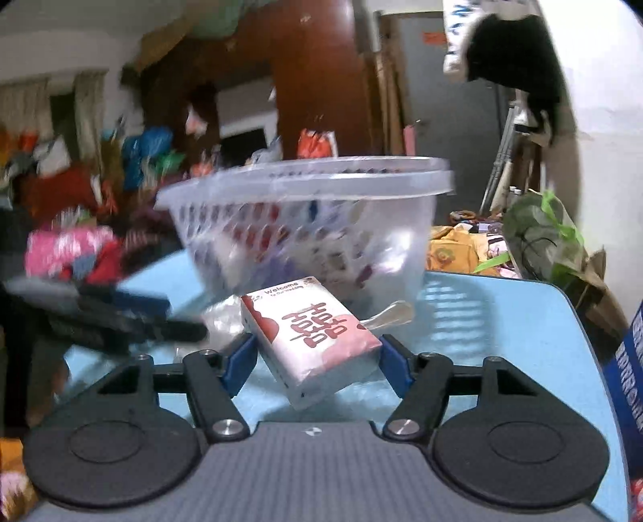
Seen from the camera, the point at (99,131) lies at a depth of 2.72m.
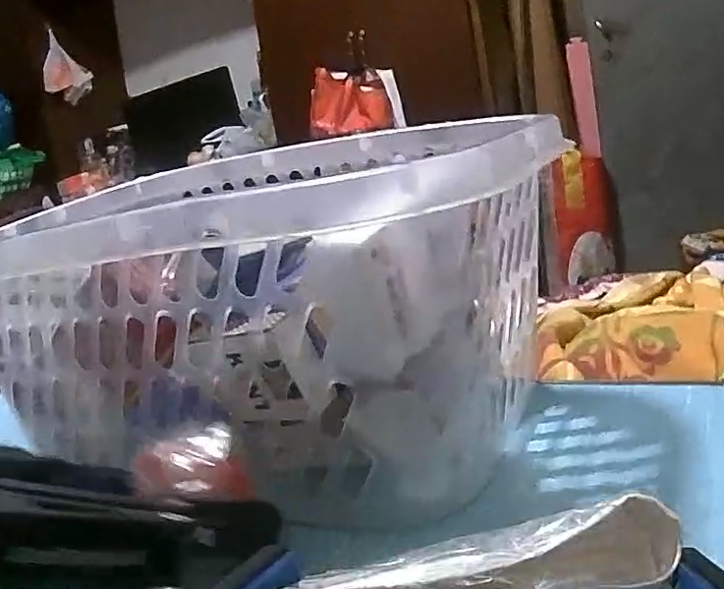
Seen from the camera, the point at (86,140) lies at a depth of 3.23m.
